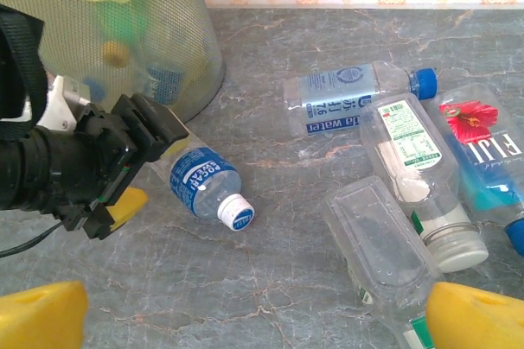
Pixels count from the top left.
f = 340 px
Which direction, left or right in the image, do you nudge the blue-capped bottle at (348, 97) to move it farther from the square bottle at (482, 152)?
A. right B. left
B
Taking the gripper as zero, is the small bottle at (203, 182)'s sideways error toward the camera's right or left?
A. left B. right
A
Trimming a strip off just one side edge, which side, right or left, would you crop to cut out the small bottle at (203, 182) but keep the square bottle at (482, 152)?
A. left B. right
A
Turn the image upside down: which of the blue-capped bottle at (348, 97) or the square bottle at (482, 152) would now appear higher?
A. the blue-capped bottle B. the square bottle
B
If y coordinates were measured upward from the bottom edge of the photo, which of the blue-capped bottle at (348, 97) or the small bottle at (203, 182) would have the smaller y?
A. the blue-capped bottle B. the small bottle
B
